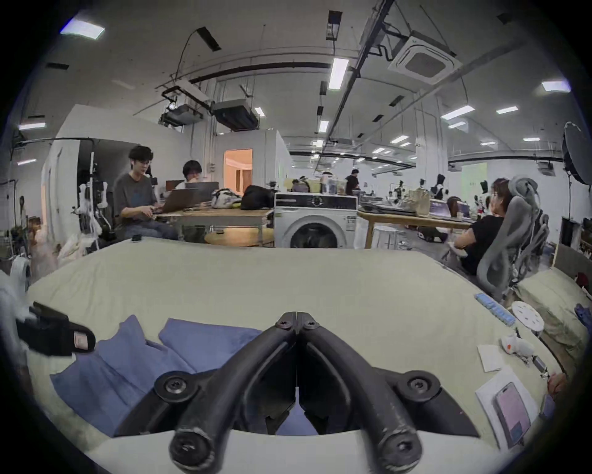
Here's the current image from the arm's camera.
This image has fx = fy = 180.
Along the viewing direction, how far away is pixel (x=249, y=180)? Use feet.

Roughly 19.9 ft

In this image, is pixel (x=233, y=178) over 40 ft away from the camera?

No

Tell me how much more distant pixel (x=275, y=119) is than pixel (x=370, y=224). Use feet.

Roughly 19.0 ft

